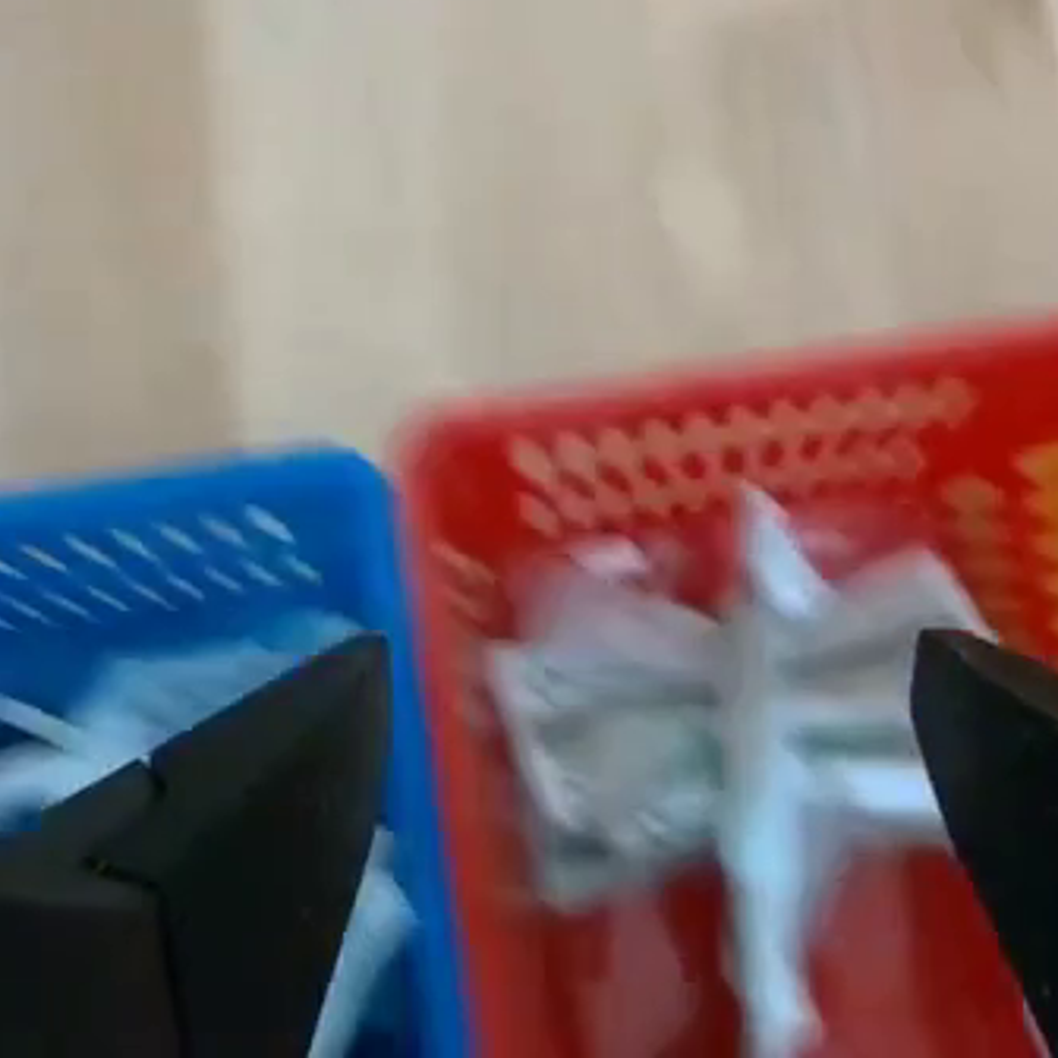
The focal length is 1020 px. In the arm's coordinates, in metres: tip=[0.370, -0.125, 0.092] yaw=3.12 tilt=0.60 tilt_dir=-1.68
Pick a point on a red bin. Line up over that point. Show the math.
Red bin: at (798, 445)
Where the gripper would land: (585, 699)
Error right in the picture ≈ 0.036 m
Error up in the picture ≈ 0.043 m
Picture right, in the arm's axes = (cos(yaw), sin(yaw)) = (cos(3.12), sin(3.12)) = (-1.000, 0.022)
Picture up, in the arm's axes = (-sin(yaw), cos(yaw)) = (-0.022, -1.000)
Move = error right × picture right + error up × picture up = 0.036 × (-1.000, 0.022) + 0.043 × (-0.022, -1.000) = (-0.037, -0.042) m
Goal = tip + move = (0.370, -0.125) + (-0.037, -0.042) = (0.333, -0.167) m
Distance to move = √((-0.037)² + (-0.042)²) = 0.056 m
Lined up to begin with (within 0.02 m)? 0.056 ≥ 0.02, so no
